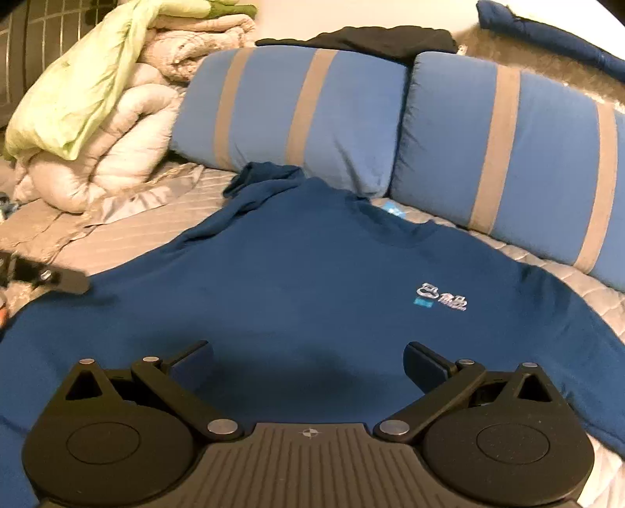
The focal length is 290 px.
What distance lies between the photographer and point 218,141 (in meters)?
0.610

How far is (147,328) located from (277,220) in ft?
0.779

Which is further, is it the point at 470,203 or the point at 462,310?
the point at 470,203

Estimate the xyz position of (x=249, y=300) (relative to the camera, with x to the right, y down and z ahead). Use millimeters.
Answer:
(-65, 28, 301)

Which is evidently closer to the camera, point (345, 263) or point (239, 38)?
point (345, 263)

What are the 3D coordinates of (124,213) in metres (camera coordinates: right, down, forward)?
(-0.384, -0.124, 0.504)

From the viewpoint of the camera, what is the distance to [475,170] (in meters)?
0.402

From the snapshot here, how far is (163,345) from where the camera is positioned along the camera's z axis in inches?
9.83

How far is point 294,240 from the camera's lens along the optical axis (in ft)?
1.285

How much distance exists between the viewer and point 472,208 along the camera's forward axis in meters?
0.434

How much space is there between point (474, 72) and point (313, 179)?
35.6 centimetres

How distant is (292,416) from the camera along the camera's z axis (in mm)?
200

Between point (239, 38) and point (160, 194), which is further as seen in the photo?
point (239, 38)

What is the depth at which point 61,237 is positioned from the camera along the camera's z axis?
16.74 inches

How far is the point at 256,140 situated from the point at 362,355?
0.509m

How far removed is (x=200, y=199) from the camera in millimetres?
565

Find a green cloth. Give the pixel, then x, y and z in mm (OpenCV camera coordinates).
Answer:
[97,117], at (-444, -324, 422)

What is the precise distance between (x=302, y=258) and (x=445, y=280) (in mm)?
184
